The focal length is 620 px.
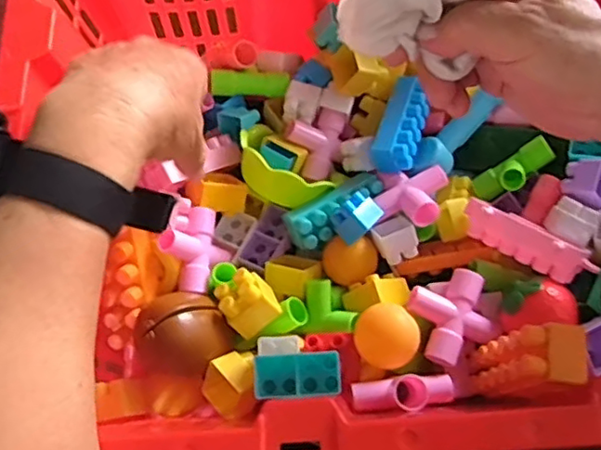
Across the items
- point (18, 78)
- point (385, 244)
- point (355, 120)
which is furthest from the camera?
point (355, 120)

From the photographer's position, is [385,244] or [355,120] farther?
[355,120]

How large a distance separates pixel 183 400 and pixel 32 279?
6.51 inches

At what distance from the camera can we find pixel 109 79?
0.947 feet

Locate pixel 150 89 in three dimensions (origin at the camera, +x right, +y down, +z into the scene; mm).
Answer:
(-71, -64, 297)

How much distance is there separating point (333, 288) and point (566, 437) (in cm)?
17.9

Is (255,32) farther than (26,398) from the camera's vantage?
Yes

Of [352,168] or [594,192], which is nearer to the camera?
[594,192]

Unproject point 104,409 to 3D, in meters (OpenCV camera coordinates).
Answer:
(-0.116, 0.110, 0.369)

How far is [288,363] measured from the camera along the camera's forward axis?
346 millimetres

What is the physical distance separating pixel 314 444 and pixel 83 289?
4.81 inches

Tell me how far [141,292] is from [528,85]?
25.0cm

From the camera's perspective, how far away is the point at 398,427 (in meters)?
0.277

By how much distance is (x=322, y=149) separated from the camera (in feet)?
1.441

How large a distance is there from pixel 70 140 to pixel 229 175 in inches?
6.84

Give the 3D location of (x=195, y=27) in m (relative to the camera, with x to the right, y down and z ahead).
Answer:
(-0.081, -0.153, 0.486)

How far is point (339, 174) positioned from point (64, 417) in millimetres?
264

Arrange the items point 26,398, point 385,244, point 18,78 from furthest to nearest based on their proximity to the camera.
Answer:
point 385,244 → point 18,78 → point 26,398

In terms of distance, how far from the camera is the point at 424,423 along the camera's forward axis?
276 mm

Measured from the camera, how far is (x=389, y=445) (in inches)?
10.79

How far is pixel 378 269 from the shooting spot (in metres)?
0.409

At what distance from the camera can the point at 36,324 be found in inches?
9.64

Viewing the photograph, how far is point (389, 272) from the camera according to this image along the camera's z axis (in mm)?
408
